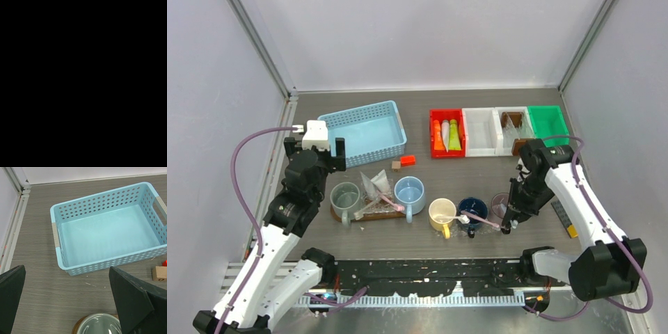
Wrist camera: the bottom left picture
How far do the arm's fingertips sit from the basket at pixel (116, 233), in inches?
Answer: 13.8 in
